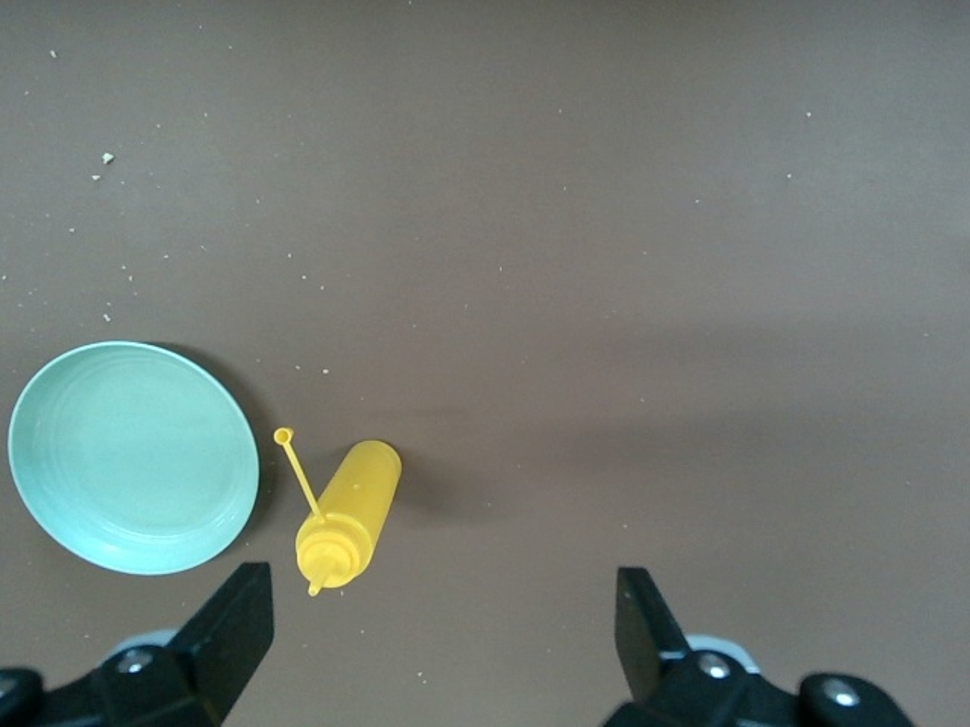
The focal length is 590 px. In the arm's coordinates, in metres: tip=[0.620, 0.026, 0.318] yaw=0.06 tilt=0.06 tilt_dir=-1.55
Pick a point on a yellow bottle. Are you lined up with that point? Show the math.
Yellow bottle: at (338, 536)
Going straight down, the gripper lands at: (472, 370)
Offset right in the picture: about -0.079 m
Offset up in the picture: about -0.073 m
Picture right, in the arm's axes = (cos(yaw), sin(yaw)) = (cos(0.06), sin(0.06)) = (0.998, 0.060)
Picture up, in the arm's axes = (-sin(yaw), cos(yaw)) = (-0.060, 0.998)
Move = offset right * picture right + offset up * picture up = -0.079 * (0.998, 0.060) + (-0.073) * (-0.060, 0.998) = (-0.074, -0.078) m
New position = tip + move = (0.620, 0.026) + (-0.074, -0.078) = (0.546, -0.052) m
Distance to move = sqrt((-0.074)^2 + (-0.078)^2) = 0.108 m
Lined up (within 0.02 m)? 0.108 >= 0.02, so no
